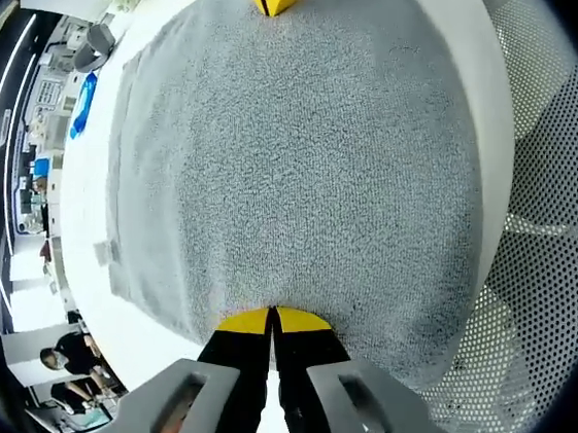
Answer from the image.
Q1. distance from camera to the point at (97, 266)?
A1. About 27.5cm.

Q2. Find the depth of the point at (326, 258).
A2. I'd estimate 10.8cm.

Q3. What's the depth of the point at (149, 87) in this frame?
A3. Around 17.3cm.

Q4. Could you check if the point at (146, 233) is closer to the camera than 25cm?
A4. Yep

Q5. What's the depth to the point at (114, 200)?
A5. Its depth is about 21.1cm.

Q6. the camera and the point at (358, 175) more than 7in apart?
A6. Nope

